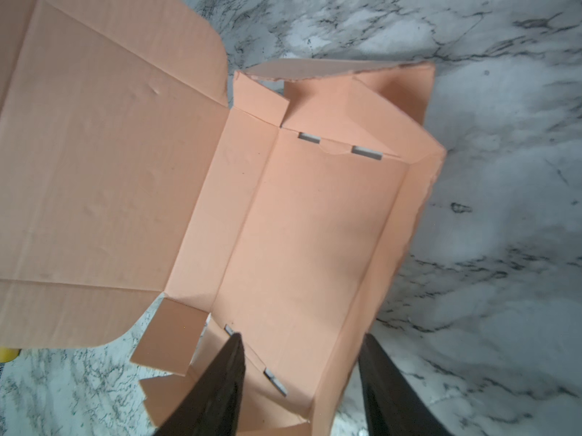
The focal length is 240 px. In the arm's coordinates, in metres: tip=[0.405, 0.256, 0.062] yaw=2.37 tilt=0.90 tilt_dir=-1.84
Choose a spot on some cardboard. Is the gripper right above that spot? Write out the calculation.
Cardboard: at (135, 191)
Where the gripper would land: (337, 338)
Error right in the image ≈ -0.089 m
Error up in the image ≈ 0.068 m
Image right, in the arm's axes = (cos(yaw), sin(yaw)) = (cos(2.37), sin(2.37)) = (-0.717, 0.697)
Image up, in the arm's axes = (-sin(yaw), cos(yaw)) = (-0.697, -0.717)
Move = error right * image right + error up * image up = -0.089 * (-0.717, 0.697) + 0.068 * (-0.697, -0.717) = (0.016, -0.111) m
Target = tip + move = (0.405, 0.256) + (0.016, -0.111) = (0.421, 0.145) m
Distance to move = sqrt(0.016^2 + (-0.111)^2) = 0.112 m
Lined up (within 0.02 m)? 0.112 >= 0.02, so no
